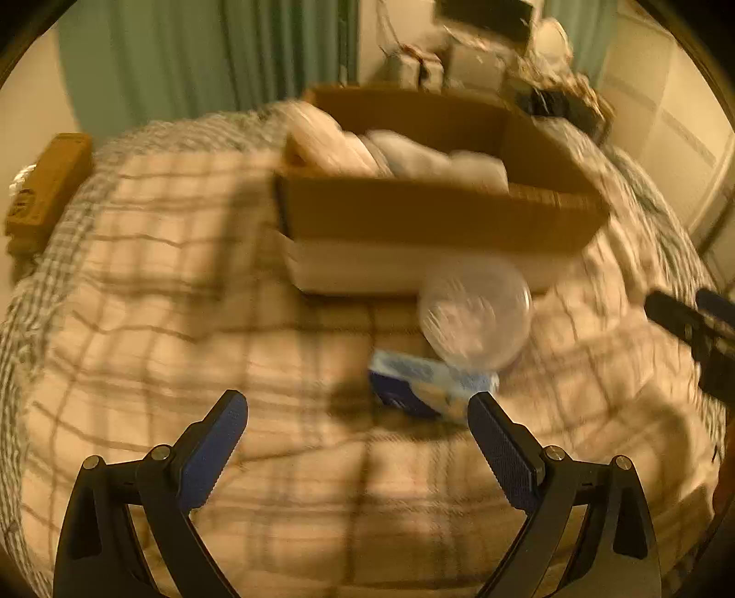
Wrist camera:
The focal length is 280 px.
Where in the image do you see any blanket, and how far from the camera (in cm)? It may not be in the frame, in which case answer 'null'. column 322, row 483, 13.6 centimeters
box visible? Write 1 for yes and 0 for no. 1
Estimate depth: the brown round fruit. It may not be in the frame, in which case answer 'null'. null
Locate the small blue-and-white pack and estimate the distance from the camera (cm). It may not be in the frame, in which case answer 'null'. column 427, row 387, 14.3 centimeters
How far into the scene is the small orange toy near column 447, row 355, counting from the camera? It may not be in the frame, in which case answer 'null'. null
